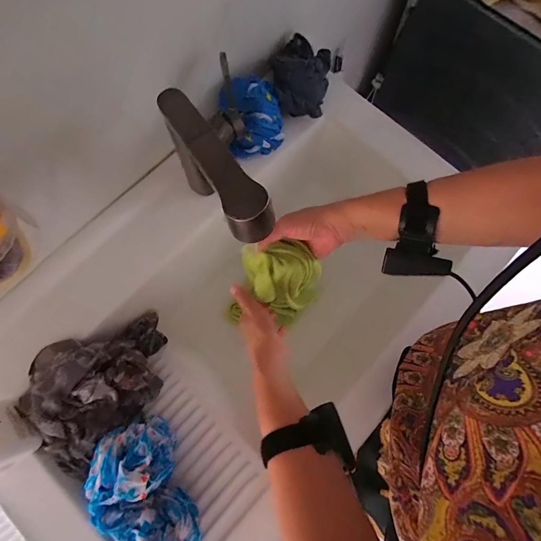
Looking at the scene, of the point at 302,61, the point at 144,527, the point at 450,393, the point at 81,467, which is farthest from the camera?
the point at 302,61

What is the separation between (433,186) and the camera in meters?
0.343

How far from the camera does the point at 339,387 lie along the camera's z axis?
49.9 centimetres

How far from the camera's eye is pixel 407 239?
0.365 meters

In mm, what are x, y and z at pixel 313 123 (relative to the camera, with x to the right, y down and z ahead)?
(74, -253, 567)

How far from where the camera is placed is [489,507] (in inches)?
7.63

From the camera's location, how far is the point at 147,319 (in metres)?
0.555

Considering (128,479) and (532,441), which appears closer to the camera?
(532,441)

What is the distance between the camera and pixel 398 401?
36.2 cm

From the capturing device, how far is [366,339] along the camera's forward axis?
514mm

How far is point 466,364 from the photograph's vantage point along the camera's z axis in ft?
0.975

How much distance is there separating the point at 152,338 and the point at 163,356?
1.43 inches

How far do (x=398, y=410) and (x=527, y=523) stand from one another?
0.181 m

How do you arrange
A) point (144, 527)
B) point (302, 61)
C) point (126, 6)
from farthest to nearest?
point (302, 61) → point (126, 6) → point (144, 527)

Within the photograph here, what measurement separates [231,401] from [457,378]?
35.6 cm

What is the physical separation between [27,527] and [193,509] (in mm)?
216

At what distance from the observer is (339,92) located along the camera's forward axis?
22.84 inches

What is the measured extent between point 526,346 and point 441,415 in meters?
0.087

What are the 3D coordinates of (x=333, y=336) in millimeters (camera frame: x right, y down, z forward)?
(99, 103, 520)

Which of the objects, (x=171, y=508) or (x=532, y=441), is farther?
(x=171, y=508)

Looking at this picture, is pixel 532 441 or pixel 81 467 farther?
pixel 81 467

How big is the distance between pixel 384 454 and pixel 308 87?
1.776ft

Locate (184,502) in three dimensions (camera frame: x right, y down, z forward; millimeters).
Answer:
(-108, 292, 416)
